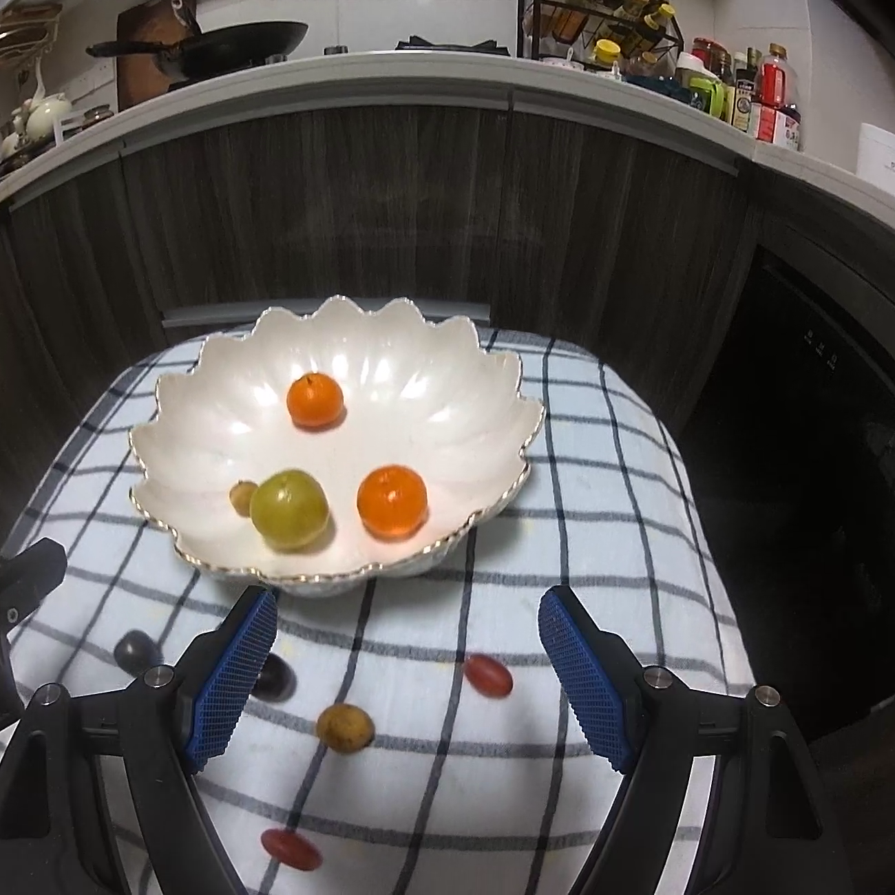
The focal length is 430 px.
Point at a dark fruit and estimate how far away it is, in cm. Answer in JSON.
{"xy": [274, 677], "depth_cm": 19.5}
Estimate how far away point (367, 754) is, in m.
0.184
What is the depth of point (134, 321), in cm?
65.5
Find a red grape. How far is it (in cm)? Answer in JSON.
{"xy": [487, 675], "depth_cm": 20.1}
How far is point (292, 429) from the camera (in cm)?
34.2
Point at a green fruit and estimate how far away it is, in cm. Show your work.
Position in the image: (290, 509)
Edges: (270, 477), (311, 546)
Apparent span = √((311 − 270)² + (546 − 477)²) = 80 px
Physical span ≈ 4.8 cm
Distance = focal length × physical span / apparent span = 430 × 4.8 / 80 = 25.8 cm
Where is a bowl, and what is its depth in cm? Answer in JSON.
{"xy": [173, 440], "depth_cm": 28.5}
